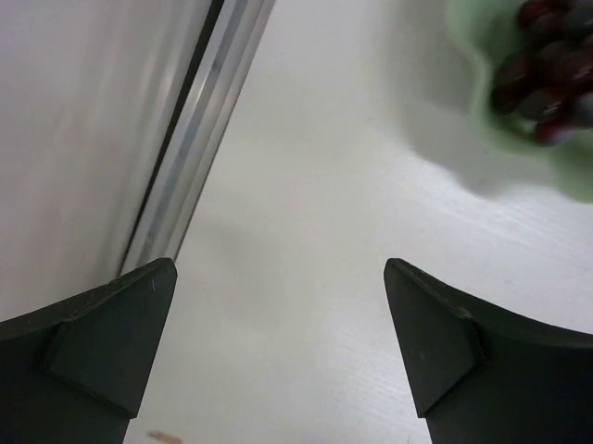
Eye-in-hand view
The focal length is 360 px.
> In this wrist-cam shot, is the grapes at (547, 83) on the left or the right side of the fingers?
right
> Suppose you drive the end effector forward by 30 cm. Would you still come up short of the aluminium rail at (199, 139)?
No
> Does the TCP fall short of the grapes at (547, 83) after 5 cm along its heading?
Yes
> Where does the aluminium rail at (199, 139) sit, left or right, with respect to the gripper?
left
